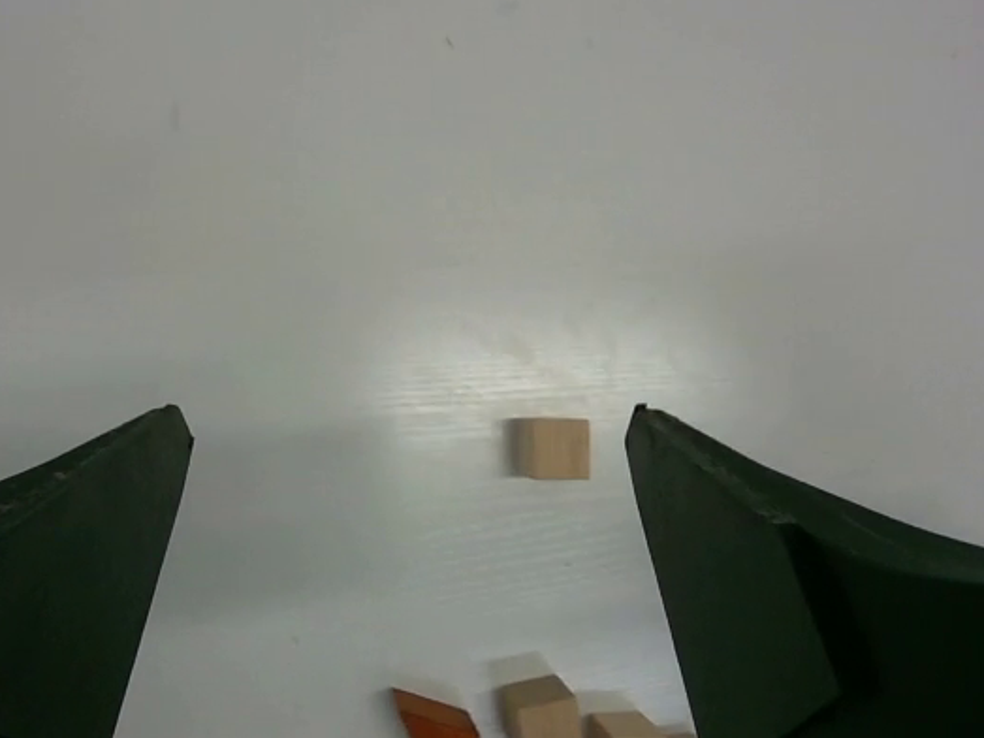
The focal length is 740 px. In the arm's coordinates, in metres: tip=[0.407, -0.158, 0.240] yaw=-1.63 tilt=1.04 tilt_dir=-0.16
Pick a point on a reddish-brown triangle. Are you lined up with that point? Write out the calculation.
Reddish-brown triangle: at (444, 737)
Where the gripper would land, going straight down: (340, 442)
Offset right in the picture ≈ 0.049 m
Offset up in the picture ≈ -0.136 m
Picture right, in the arm's axes = (cos(yaw), sin(yaw)) = (cos(-1.63), sin(-1.63)) = (-0.059, -0.998)
Picture up, in the arm's axes = (-sin(yaw), cos(yaw)) = (0.998, -0.059)
Move = offset right × picture right + offset up × picture up = 0.049 × (-0.059, -0.998) + (-0.136) × (0.998, -0.059) = (-0.139, -0.041) m
New position = tip + move = (0.407, -0.158) + (-0.139, -0.041) = (0.268, -0.199) m
Distance to move = √((-0.139)² + (-0.041)²) = 0.145 m
Lined up (within 0.02 m)? 0.145 ≥ 0.02, so no
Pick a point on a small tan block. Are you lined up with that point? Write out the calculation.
Small tan block: at (550, 445)
Where the gripper would land, going straight down: (340, 442)
Offset right in the picture ≈ 0.101 m
Offset up in the picture ≈ -0.002 m
Picture right, in the arm's axes = (cos(yaw), sin(yaw)) = (cos(-1.63), sin(-1.63)) = (-0.059, -0.998)
Picture up, in the arm's axes = (-sin(yaw), cos(yaw)) = (0.998, -0.059)
Move = offset right × picture right + offset up × picture up = 0.101 × (-0.059, -0.998) + (-0.002) × (0.998, -0.059) = (-0.008, -0.101) m
New position = tip + move = (0.407, -0.158) + (-0.008, -0.101) = (0.399, -0.259) m
Distance to move = √((-0.008)² + (-0.101)²) = 0.101 m
Lined up (within 0.02 m)? 0.101 ≥ 0.02, so no
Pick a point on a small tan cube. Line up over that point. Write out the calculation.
Small tan cube: at (540, 718)
Where the gripper would land, going straight down: (340, 442)
Offset right in the picture ≈ 0.096 m
Offset up in the picture ≈ -0.131 m
Picture right, in the arm's axes = (cos(yaw), sin(yaw)) = (cos(-1.63), sin(-1.63)) = (-0.059, -0.998)
Picture up, in the arm's axes = (-sin(yaw), cos(yaw)) = (0.998, -0.059)
Move = offset right × picture right + offset up × picture up = 0.096 × (-0.059, -0.998) + (-0.131) × (0.998, -0.059) = (-0.136, -0.088) m
New position = tip + move = (0.407, -0.158) + (-0.136, -0.088) = (0.271, -0.246) m
Distance to move = √((-0.136)² + (-0.088)²) = 0.162 m
Lined up to begin with (within 0.02 m)? 0.162 ≥ 0.02, so no
